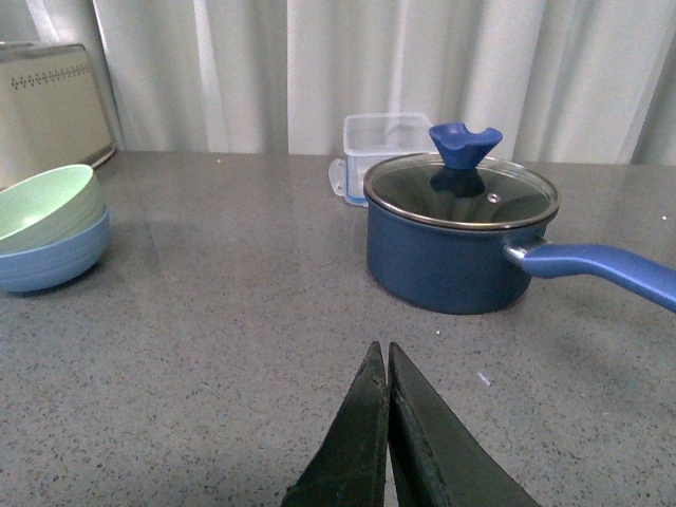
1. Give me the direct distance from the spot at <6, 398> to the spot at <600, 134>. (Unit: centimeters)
83.1
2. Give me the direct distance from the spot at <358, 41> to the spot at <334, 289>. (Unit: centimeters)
46.4
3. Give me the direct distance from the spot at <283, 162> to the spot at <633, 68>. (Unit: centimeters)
56.0
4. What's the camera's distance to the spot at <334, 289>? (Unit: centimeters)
38.8
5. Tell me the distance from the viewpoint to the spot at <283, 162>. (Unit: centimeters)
70.9
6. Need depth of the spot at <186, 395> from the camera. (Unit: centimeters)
28.4
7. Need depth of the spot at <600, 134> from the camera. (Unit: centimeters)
69.0
